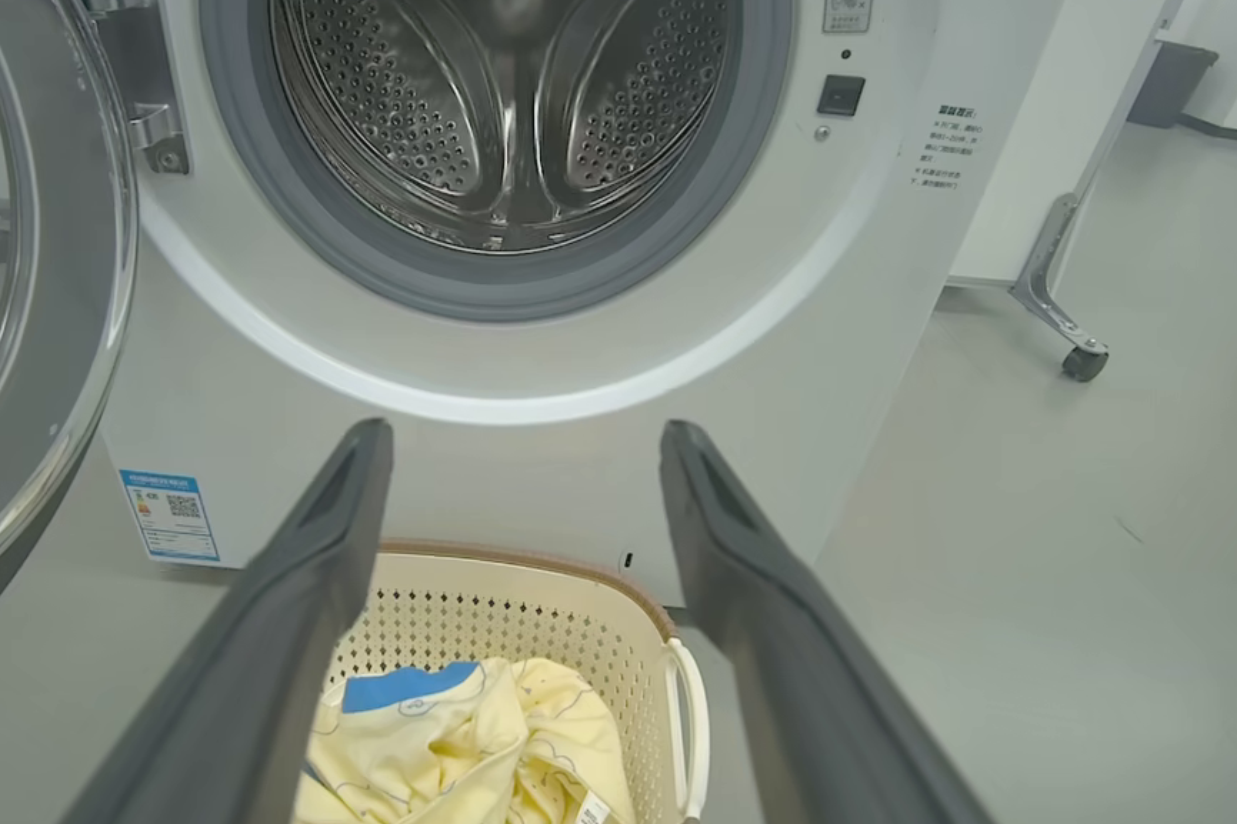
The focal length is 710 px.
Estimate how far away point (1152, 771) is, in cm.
54.5
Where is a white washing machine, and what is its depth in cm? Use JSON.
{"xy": [527, 443], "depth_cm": 52.5}
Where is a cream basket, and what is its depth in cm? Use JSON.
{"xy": [496, 599], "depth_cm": 53.4}
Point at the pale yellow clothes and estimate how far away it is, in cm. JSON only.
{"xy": [453, 754], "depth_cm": 41.3}
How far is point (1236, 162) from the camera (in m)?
2.217
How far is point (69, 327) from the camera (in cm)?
30.3
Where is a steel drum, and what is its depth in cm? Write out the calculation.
Position in the image: (506, 42)
Opposite edges: (277, 42), (725, 54)
Size in the image = sqrt((725 - 277)^2 + (54 - 42)^2) = 448 px
Actual size: about 25.9 cm
Distance from the camera = focal length * actual size / size in the image = 710 * 25.9 / 448 = 41.0 cm
